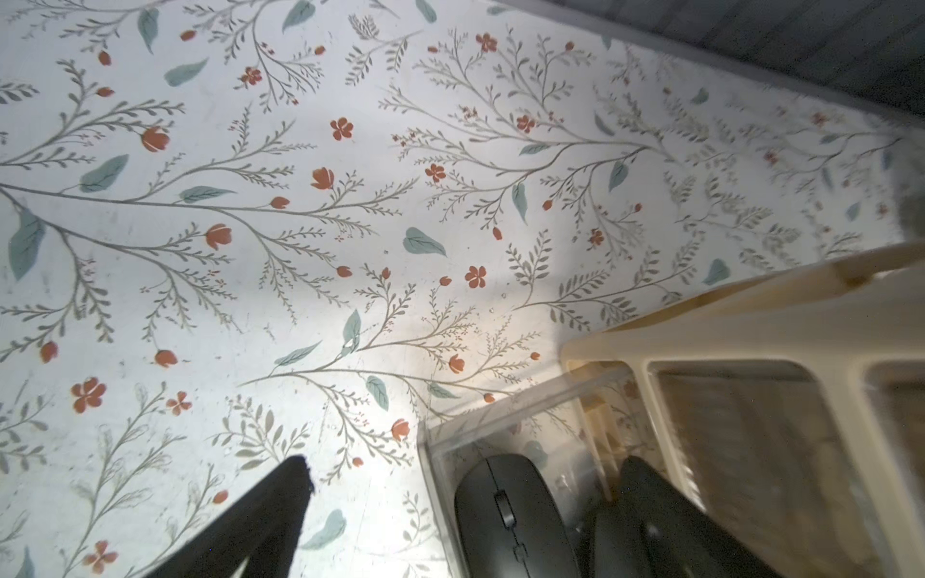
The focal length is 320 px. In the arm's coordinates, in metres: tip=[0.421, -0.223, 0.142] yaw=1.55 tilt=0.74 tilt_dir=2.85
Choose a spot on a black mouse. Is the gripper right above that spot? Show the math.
Black mouse: pixel (512, 531)
Going straight down, the gripper lands at: (418, 416)
Gap right in the image ≈ 0.047 m
Gap up in the image ≈ -0.051 m
Image right, in the arm's axes = (cos(yaw), sin(yaw)) = (cos(1.55), sin(1.55)) = (0.021, 1.000)
Image up, in the arm's axes = (-sin(yaw), cos(yaw)) = (-1.000, 0.021)
Move = gap right × image right + gap up × image up = 0.047 × (0.021, 1.000) + (-0.051) × (-1.000, 0.021) = (0.052, 0.046) m
Goal = tip + move = (0.421, -0.223) + (0.052, 0.046) = (0.473, -0.177) m
Distance to move = √(0.052² + 0.046²) = 0.069 m
Lined up (within 0.02 m)? 0.069 ≥ 0.02, so no
